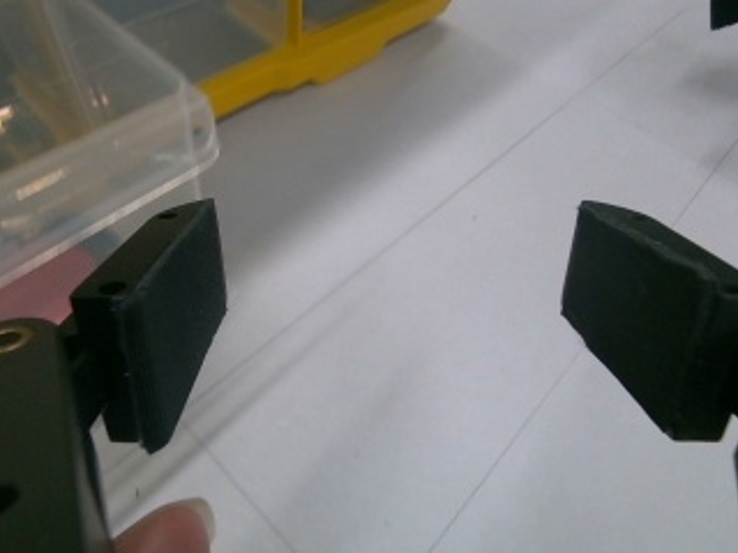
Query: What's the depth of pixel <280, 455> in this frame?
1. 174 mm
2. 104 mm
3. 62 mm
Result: 1. 174 mm
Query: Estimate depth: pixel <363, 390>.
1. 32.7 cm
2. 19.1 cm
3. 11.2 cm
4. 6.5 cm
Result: 2. 19.1 cm
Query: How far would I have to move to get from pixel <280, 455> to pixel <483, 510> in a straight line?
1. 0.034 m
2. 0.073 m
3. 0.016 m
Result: 2. 0.073 m
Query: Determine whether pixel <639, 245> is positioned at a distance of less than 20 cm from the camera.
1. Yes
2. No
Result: 1. Yes
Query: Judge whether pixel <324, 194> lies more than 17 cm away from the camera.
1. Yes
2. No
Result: 1. Yes
